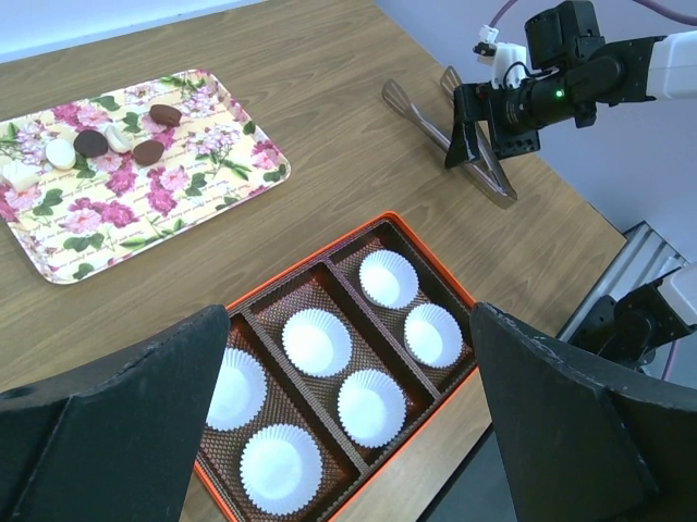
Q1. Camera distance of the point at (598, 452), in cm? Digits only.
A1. 7.4

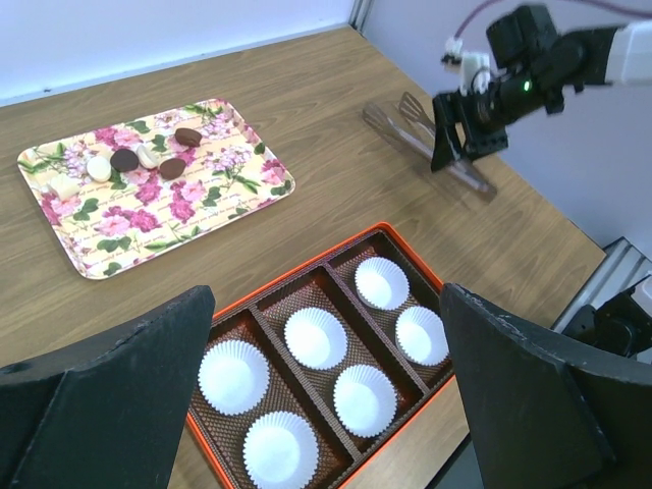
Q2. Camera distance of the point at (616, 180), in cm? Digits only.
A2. 69.3

